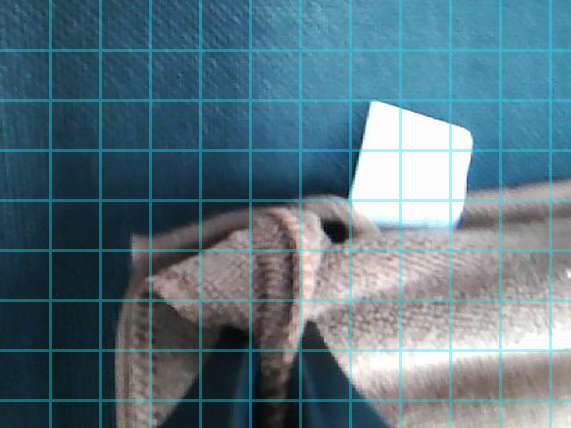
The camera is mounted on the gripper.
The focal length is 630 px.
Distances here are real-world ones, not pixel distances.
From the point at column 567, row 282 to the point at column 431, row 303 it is 0.034 m.
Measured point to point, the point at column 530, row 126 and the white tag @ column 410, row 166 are 0.036 m apart.
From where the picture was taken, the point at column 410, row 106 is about 0.155 m away.
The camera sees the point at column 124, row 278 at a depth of 0.139 m.
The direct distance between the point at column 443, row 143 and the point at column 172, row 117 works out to 0.066 m.
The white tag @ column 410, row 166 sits 0.155 m from the camera.
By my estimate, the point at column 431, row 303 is 0.146 m from the camera.
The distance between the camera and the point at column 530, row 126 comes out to 0.166 m.
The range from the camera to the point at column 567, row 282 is 0.153 m.
